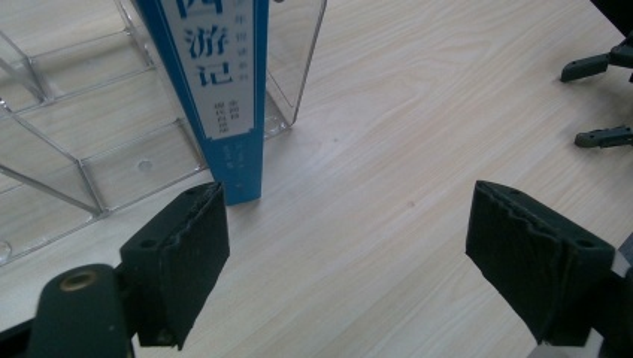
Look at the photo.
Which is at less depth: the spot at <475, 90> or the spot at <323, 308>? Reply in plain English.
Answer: Depth-wise, of the spot at <475, 90> and the spot at <323, 308>, the nearer is the spot at <323, 308>.
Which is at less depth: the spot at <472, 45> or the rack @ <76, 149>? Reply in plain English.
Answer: Depth-wise, of the spot at <472, 45> and the rack @ <76, 149>, the nearer is the rack @ <76, 149>.
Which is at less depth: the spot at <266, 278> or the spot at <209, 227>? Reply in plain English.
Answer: Depth-wise, of the spot at <266, 278> and the spot at <209, 227>, the nearer is the spot at <209, 227>.
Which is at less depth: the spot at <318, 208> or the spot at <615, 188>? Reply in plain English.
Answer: Depth-wise, of the spot at <318, 208> and the spot at <615, 188>, the nearer is the spot at <318, 208>.
